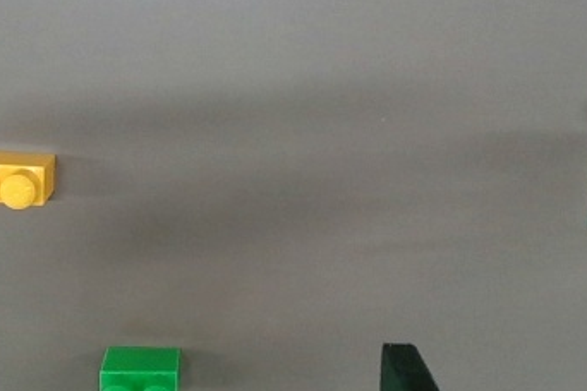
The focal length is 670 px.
I want a half-size crop that includes the yellow block at pixel (7, 182). Which half do I discard, right or left?
A: right
B: left
A
If I put my fingers on the left side of the yellow block at pixel (7, 182), from the camera's view, are they between the yellow block at pixel (7, 182) and the green brick at pixel (141, 381)?
A: no
B: yes
A
Reading the image from its top edge downward, does the green brick at pixel (141, 381) come before the yellow block at pixel (7, 182)?
A: yes
B: no
B
